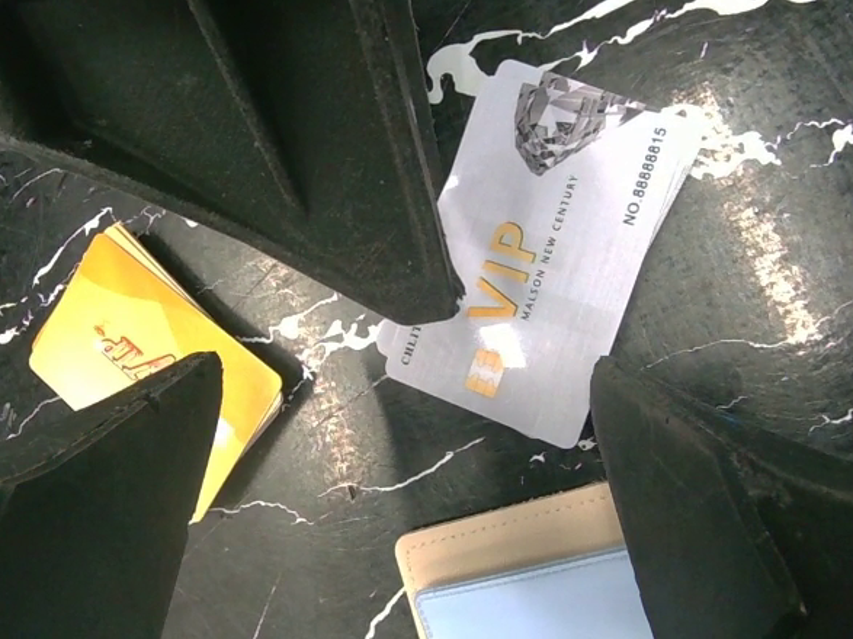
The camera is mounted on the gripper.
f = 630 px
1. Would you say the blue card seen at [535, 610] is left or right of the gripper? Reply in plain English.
Right, judging by the image.
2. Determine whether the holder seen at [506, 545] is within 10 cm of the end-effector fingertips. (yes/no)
Yes.
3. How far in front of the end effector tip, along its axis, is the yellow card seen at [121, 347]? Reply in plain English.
3.4 cm forward.
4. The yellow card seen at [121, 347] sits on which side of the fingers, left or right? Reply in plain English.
Going by the photo, left.
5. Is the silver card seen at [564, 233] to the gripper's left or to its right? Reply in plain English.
The silver card seen at [564, 233]? right.
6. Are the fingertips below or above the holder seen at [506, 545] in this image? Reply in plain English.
The fingertips appear above the holder seen at [506, 545] in the image.
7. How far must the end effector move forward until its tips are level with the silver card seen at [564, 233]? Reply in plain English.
3.2 cm.
